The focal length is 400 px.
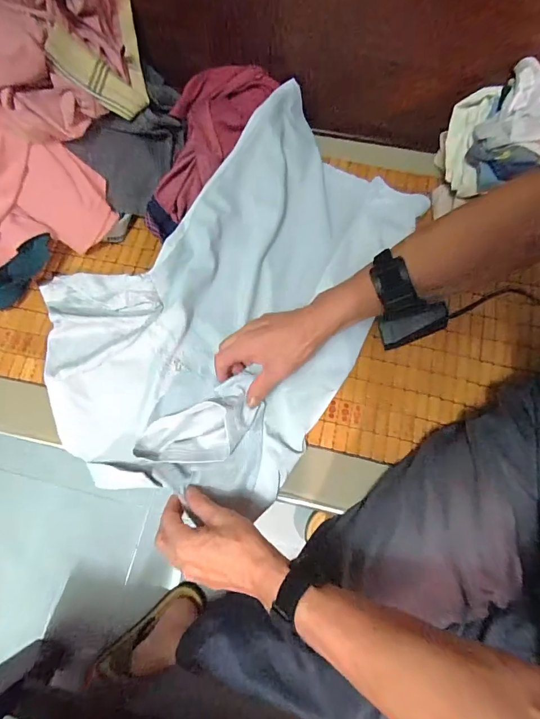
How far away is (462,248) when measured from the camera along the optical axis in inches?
15.06

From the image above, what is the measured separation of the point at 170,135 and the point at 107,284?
247mm

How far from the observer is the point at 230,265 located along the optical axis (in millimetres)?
590

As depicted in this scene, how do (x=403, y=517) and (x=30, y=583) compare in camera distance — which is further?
(x=30, y=583)

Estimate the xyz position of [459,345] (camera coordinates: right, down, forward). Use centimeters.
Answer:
(26.1, -1.9, 55.1)

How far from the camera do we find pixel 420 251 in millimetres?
397

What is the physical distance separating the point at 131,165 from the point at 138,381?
1.053 feet

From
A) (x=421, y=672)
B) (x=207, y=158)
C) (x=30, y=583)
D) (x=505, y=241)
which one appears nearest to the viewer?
(x=421, y=672)

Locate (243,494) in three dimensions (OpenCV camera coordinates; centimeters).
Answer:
(-3.1, 16.1, 47.3)

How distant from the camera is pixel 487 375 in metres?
0.54

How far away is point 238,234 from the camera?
1.946 feet

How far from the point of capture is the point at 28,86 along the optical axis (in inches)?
19.50

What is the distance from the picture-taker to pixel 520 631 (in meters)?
0.41

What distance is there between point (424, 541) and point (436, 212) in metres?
0.47

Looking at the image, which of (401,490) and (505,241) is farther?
(401,490)

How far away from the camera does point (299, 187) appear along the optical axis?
0.61 meters

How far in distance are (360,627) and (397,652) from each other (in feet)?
0.10

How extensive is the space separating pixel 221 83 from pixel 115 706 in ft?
3.43

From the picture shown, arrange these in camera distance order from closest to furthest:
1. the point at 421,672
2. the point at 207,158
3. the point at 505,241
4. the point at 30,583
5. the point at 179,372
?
the point at 421,672 < the point at 505,241 < the point at 179,372 < the point at 207,158 < the point at 30,583

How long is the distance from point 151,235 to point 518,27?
0.58 m

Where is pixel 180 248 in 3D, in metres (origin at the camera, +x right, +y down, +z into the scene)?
(-0.128, -0.160, 0.573)

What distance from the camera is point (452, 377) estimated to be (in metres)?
0.54

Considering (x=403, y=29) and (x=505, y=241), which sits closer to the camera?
(x=505, y=241)
